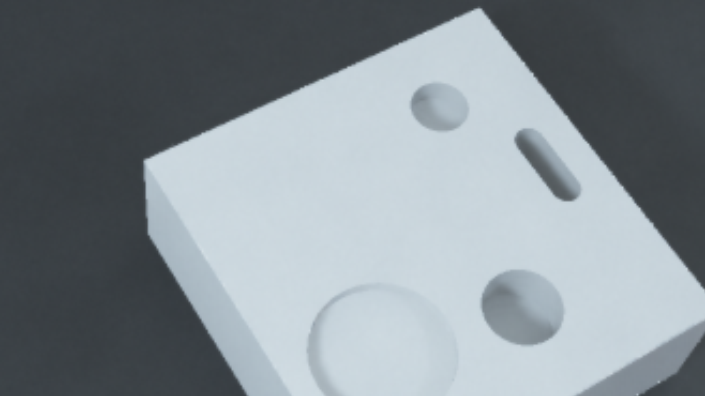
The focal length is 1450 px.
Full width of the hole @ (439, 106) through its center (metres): 0.017
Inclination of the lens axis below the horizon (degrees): 59
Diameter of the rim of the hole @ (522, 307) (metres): 0.023
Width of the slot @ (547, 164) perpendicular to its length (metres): 0.009
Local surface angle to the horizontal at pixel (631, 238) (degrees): 0
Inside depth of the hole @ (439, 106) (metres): 0.008
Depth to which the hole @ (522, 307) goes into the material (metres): 0.015
